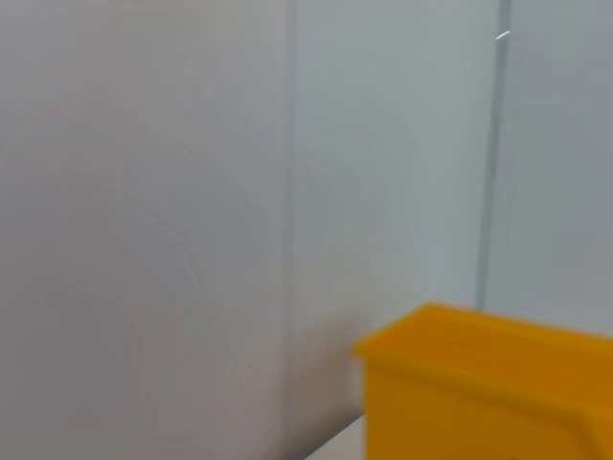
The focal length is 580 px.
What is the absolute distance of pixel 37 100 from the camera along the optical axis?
368 mm

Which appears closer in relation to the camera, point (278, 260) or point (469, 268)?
point (278, 260)

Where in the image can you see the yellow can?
[488, 393]

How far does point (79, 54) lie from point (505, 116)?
24.19 inches

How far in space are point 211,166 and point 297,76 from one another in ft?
0.403

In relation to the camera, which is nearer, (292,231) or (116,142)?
(116,142)

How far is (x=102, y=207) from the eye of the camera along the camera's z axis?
16.04 inches

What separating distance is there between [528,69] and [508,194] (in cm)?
17.1

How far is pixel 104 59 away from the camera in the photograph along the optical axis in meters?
0.395

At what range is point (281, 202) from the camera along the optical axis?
1.746 feet

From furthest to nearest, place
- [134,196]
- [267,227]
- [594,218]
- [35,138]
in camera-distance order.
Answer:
[594,218] → [267,227] → [134,196] → [35,138]

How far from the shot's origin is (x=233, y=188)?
1.608 ft

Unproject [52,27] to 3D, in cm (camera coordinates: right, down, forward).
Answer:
(-15.5, -12.9, 36.9)

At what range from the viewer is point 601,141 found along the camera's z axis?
77.6 cm

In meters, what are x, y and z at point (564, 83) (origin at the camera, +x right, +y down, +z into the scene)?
(0.348, -0.196, 0.777)

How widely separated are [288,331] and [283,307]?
0.027 m

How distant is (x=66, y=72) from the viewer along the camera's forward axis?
37.8cm

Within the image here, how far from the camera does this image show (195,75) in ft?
1.469
